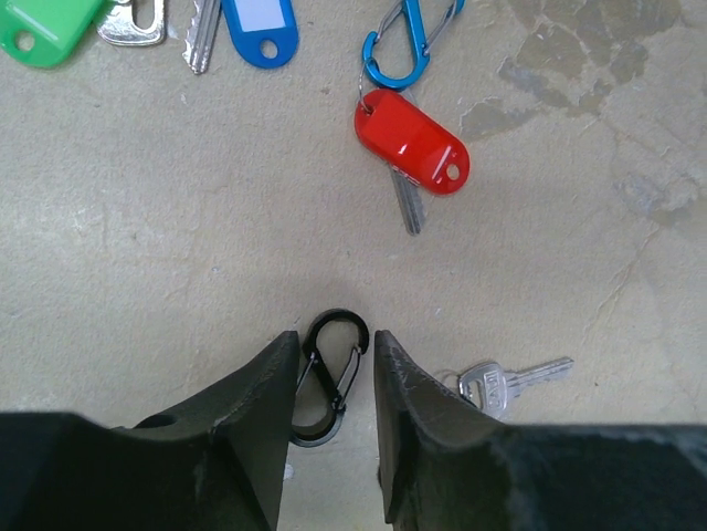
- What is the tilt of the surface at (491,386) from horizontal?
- about 4 degrees
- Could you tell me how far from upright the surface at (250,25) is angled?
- about 85 degrees
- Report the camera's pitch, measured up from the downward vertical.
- about 14 degrees
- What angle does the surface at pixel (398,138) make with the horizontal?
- about 3 degrees
